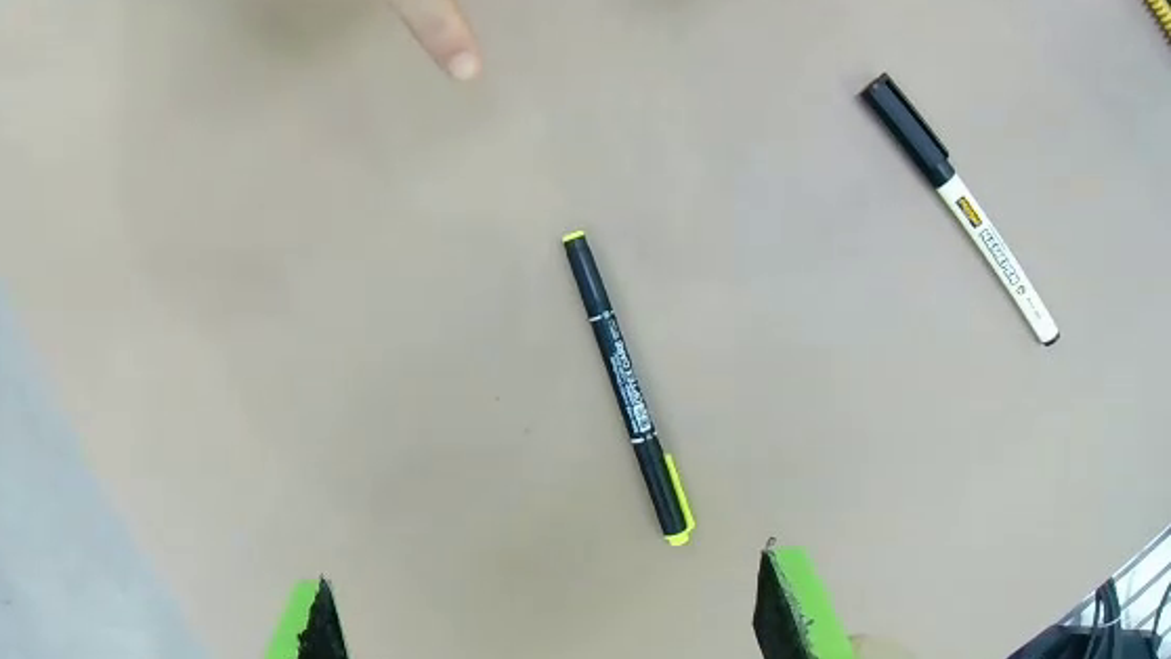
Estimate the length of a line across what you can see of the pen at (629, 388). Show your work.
Actual size ≈ 13.6 cm
Edge pixels: (574, 231), (684, 542)
Size in the image = √((684 − 574)² + (542 − 231)²) = 330 px
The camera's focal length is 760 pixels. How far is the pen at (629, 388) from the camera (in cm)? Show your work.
Depth = focal length × actual size ÷ size in the image = 760 × 13.6 ÷ 330 = 31.3 cm
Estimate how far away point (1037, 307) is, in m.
0.276
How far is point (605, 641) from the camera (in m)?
0.328
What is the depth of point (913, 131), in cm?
27.2
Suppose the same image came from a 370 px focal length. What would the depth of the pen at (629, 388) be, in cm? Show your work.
Depth = focal length × actual size ÷ size in the image = 370 × 13.6 ÷ 330 = 15.2 cm
